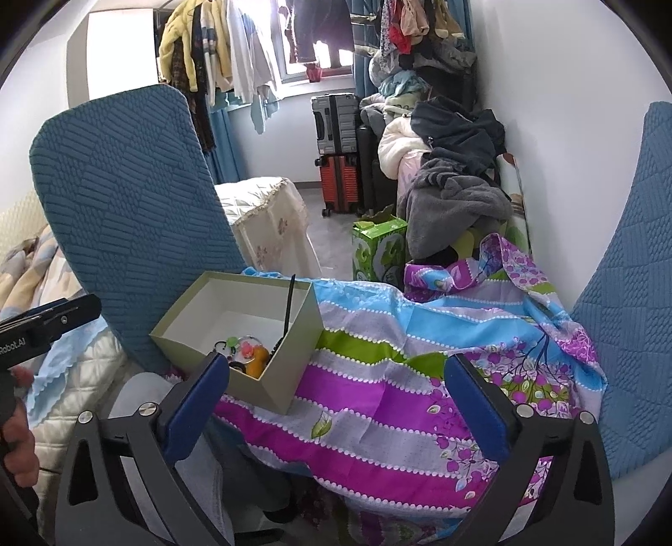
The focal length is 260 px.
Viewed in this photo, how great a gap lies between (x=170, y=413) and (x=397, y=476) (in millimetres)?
306

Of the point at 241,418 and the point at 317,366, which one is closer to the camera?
the point at 241,418

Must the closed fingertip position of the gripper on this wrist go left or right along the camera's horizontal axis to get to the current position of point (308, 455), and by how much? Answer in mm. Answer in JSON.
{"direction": "left", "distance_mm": 33}

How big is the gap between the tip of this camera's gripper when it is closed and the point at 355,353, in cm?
29.7

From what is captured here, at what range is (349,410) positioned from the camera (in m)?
0.312

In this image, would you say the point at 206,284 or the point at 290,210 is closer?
the point at 206,284

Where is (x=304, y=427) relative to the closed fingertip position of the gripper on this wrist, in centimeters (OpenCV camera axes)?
(-4.2, 16.7, 18.5)

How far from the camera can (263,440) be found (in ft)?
1.001

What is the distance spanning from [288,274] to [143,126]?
694 millimetres

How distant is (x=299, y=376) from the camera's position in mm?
377

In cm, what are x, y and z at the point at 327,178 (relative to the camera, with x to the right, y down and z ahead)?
(-4.1, -67.8, 162.9)

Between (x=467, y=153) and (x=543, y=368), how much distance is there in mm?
714

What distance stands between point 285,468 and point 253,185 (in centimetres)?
77.2

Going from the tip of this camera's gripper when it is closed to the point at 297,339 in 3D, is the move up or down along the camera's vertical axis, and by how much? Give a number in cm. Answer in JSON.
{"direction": "down", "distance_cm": 4.7}

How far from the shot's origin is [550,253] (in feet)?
1.798

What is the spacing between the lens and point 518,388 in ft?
1.019

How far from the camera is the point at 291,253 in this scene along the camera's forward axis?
92.4 cm

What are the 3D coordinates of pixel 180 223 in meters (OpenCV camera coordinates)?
(-0.293, -0.109, 0.423)

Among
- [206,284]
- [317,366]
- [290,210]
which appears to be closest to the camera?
[317,366]

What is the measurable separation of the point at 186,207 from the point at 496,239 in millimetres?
739

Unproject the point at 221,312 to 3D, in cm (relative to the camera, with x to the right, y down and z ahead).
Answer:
(-24.4, 6.9, 52.3)

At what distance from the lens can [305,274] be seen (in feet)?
3.379

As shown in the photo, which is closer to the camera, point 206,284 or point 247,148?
point 206,284

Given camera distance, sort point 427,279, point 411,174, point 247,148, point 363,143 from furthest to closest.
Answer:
point 247,148
point 363,143
point 411,174
point 427,279

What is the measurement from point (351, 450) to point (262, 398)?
5.36 inches

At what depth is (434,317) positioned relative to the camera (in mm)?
442

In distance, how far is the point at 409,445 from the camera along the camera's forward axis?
0.280 metres
